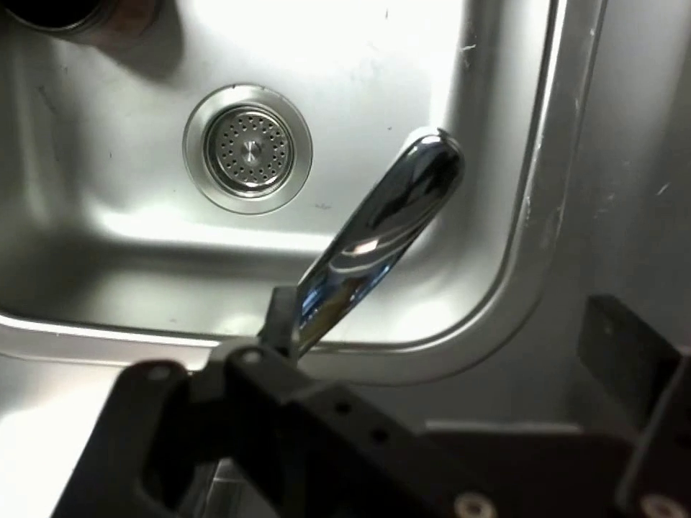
Question: Estimate the distance from the camera to the surface at 247,70. Tell me briefly.
Answer: 48.6 centimeters.

Question: How much distance lies between the surface at 471,187 and the surface at 247,70, point to point? Tell me briefly.
Answer: Around 23.0 centimeters, point to point.

Question: What's the distance from my viewpoint to the surface at 607,49? Tell me briefly.
Answer: 39.5 centimeters from the camera.

Question: The surface at 61,447 farther than the surface at 628,359 by? Tell me briefly.
Answer: by 32.7 centimeters

Question: Could you check if the surface at 509,146 is closer to the camera than 80 centimeters?
Answer: yes

